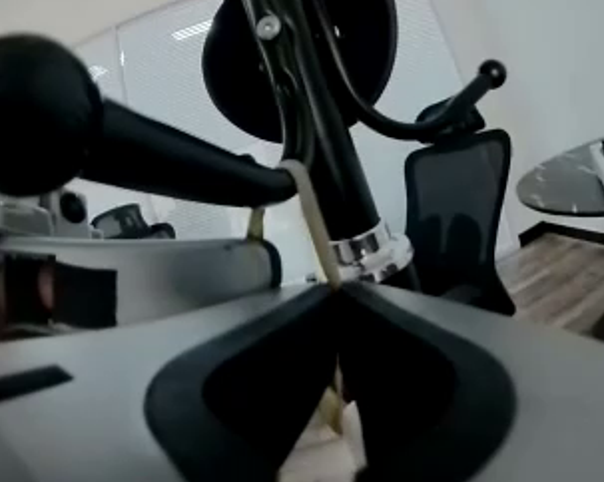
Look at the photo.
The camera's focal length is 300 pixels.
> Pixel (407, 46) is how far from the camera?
153.3 centimeters
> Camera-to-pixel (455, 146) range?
94.8 centimeters
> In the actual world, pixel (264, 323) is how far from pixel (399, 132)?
12.1 centimeters
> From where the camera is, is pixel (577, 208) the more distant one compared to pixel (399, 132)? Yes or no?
Yes
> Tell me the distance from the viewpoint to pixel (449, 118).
15.8 centimeters
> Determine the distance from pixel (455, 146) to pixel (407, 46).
106.1 centimeters
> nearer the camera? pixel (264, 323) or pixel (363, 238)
Pixel (264, 323)
